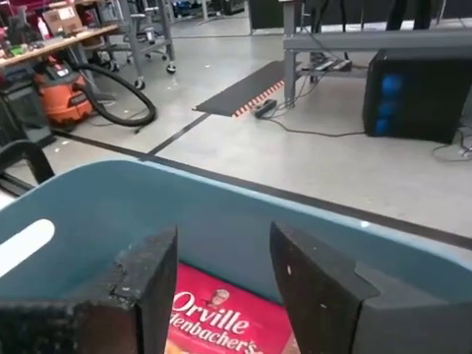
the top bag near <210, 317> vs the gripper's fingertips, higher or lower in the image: Lower.
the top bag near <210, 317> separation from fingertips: 12.3 cm.
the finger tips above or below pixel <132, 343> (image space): Above.
